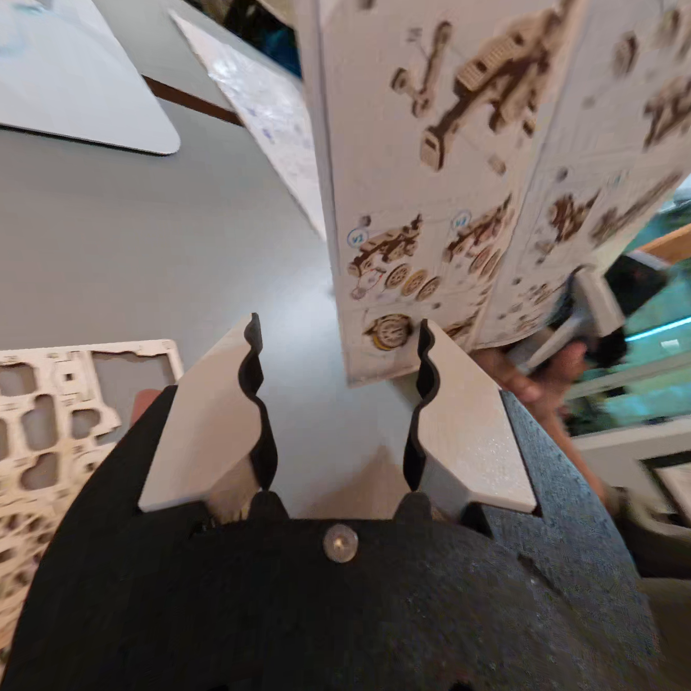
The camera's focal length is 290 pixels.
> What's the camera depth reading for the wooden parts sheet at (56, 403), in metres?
about 0.12 m
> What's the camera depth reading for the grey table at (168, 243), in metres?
about 0.19 m
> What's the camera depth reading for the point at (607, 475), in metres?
about 2.37 m
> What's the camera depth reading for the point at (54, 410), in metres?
about 0.12 m
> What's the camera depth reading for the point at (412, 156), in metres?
about 0.08 m
